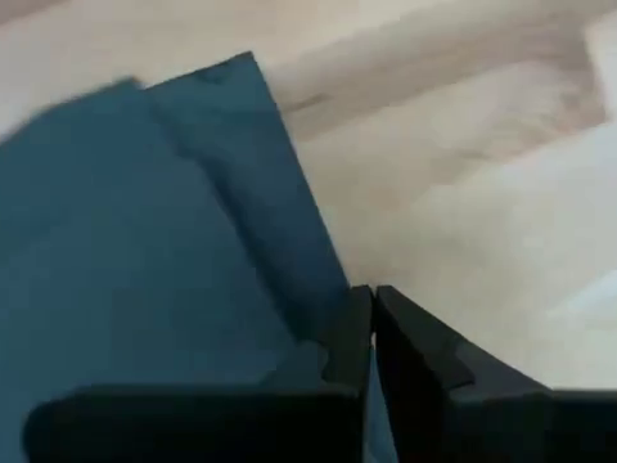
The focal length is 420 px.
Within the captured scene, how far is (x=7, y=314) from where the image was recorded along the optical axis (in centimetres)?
10.8

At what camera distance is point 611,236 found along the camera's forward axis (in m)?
0.10

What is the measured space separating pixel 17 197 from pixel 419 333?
0.10 m

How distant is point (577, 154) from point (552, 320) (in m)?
0.04

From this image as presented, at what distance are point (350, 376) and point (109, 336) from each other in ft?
0.24

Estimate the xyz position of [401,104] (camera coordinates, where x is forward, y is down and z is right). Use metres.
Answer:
(0.096, -0.029, 0.022)

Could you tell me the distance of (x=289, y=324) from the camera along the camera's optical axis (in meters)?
0.10

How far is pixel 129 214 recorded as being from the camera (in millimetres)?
105

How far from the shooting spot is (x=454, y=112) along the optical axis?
95 millimetres

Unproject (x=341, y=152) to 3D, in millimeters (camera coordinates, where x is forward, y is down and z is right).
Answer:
(97, -18, 8)

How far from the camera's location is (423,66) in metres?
0.10

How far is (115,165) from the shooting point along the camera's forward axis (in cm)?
10.2

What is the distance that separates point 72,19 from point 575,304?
0.14 metres

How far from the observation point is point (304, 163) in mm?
98

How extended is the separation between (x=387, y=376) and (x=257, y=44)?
0.08 metres

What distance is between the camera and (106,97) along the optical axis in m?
0.10

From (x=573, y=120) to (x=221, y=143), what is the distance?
0.08 meters

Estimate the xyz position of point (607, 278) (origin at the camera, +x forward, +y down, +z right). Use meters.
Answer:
(0.097, 0.011, 0.072)
